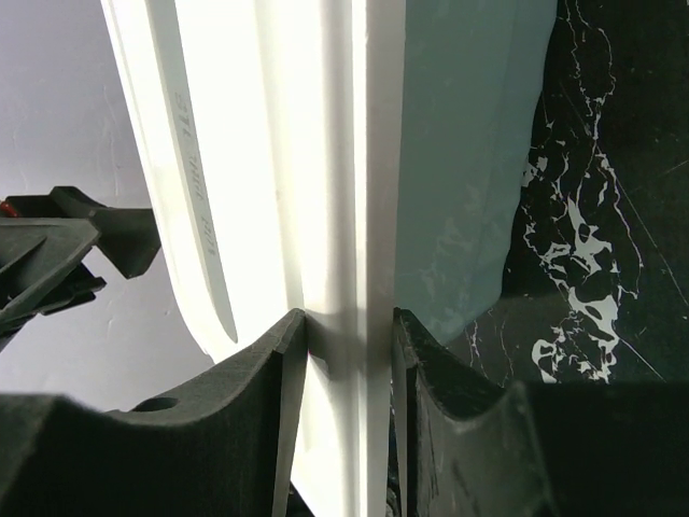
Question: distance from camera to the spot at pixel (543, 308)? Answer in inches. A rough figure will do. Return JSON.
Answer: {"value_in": 10}

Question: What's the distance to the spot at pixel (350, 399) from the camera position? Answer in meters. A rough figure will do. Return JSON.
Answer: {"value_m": 0.15}

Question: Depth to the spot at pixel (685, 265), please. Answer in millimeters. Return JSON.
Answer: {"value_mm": 190}

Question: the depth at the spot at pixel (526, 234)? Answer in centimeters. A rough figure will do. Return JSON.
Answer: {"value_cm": 26}

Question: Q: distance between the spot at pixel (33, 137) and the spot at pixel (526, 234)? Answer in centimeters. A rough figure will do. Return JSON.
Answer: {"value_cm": 69}

